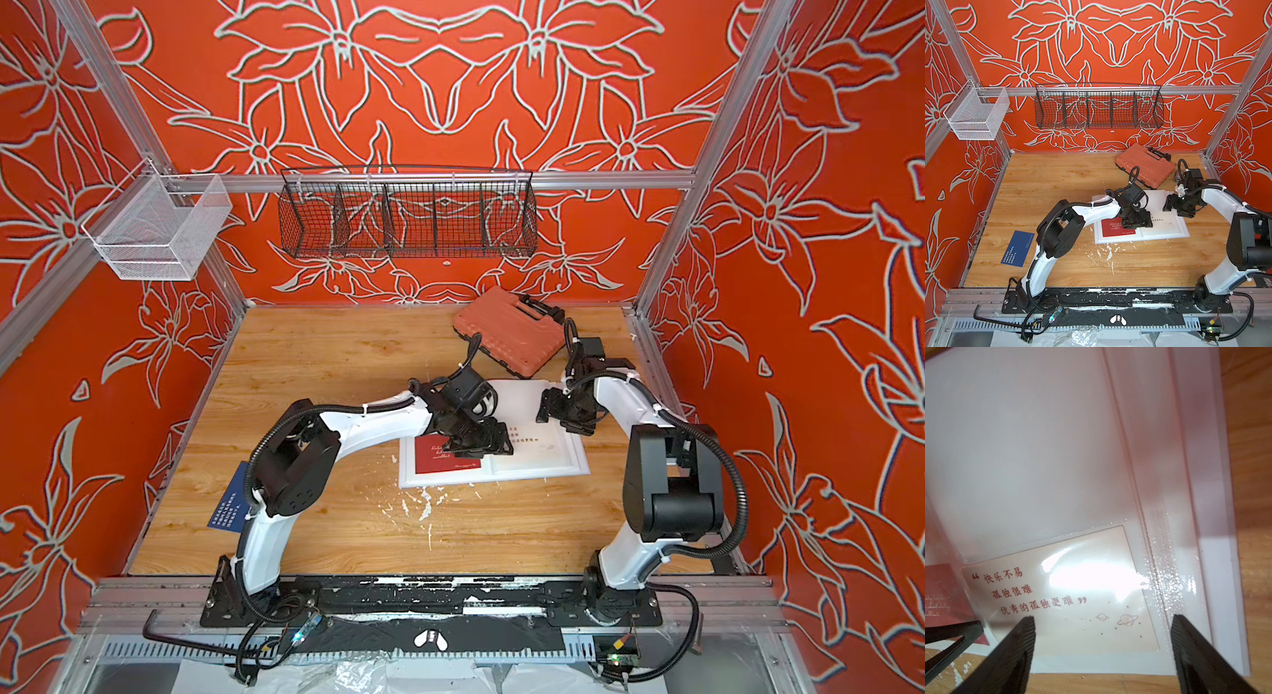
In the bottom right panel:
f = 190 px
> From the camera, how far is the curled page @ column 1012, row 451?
13.3 centimeters
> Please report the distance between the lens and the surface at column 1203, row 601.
13.6 centimeters
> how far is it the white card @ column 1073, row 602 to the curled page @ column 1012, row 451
11.6 centimeters
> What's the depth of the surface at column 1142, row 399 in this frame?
10.9 centimeters
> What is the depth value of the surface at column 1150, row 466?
11.8 centimeters
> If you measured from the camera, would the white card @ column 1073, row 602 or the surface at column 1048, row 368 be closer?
the surface at column 1048, row 368
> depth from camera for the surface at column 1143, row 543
13.3 centimeters
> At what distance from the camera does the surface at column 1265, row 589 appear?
12.1 centimeters
